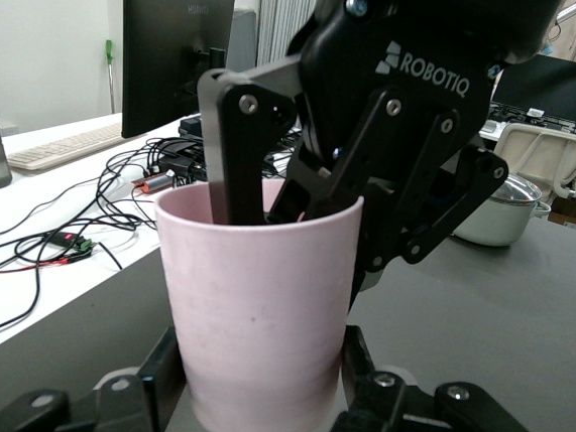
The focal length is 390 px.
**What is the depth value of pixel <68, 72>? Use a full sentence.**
From where the picture was taken, pixel <68, 72> is about 226.2 centimeters away.

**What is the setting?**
An indoor workspace or lab

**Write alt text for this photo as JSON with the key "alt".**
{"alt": "A black robotic gripper reaches into a pink cup, with cables and a monitor in the background."}

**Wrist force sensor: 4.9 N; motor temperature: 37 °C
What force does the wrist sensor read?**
The wrist force sensor reads 4.9 N.

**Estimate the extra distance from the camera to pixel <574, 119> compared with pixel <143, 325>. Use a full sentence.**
The distance from the camera to pixel <574, 119> minus the distance to pixel <143, 325> comes out to 169.1 centimeters.

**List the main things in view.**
Pink cup, robot grippers, cables, monitor, keyboard, lidded pot, chair

